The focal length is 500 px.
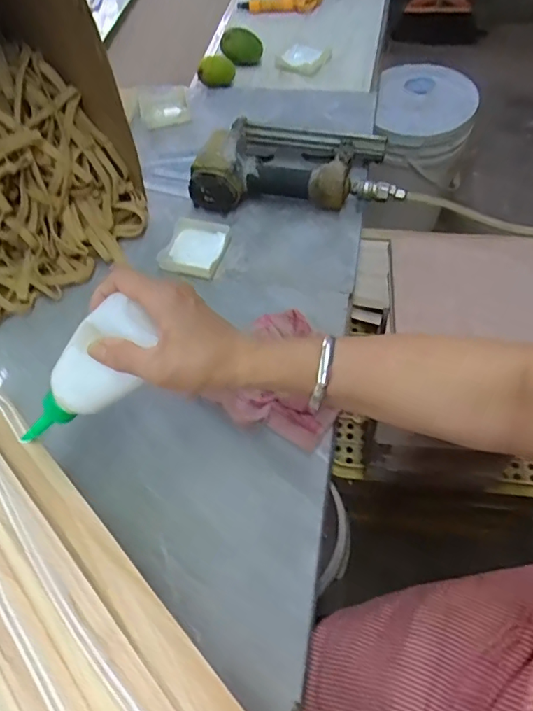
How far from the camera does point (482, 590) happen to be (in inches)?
18.68

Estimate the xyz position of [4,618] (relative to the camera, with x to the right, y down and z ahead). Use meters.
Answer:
(-0.170, 0.171, 0.322)

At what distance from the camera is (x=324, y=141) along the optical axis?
0.664m

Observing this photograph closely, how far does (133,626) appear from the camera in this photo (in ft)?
1.079

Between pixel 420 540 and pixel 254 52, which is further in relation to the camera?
pixel 420 540

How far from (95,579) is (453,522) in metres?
0.847

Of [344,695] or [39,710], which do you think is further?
[344,695]

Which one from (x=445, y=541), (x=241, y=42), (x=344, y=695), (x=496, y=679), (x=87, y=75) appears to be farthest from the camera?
(x=445, y=541)

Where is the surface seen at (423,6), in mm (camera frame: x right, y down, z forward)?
(630, -1400, 1995)

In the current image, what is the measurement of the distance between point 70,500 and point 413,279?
430 millimetres

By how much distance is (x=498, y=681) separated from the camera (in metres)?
0.413

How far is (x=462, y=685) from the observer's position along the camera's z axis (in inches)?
16.60

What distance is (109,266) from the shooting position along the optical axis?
0.616m

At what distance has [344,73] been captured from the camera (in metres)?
0.801

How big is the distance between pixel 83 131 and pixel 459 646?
2.168ft

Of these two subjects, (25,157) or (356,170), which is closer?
(25,157)

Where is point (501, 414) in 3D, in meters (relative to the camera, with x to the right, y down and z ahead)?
(0.164, 0.041, 0.347)

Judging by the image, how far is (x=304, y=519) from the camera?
0.444m

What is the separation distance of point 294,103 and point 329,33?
0.741 feet

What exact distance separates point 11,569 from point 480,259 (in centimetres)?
55.5

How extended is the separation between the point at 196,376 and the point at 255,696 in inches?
9.74

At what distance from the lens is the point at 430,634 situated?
0.454 metres

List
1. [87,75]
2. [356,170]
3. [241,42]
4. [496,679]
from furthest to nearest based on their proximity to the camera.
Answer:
[241,42]
[356,170]
[87,75]
[496,679]
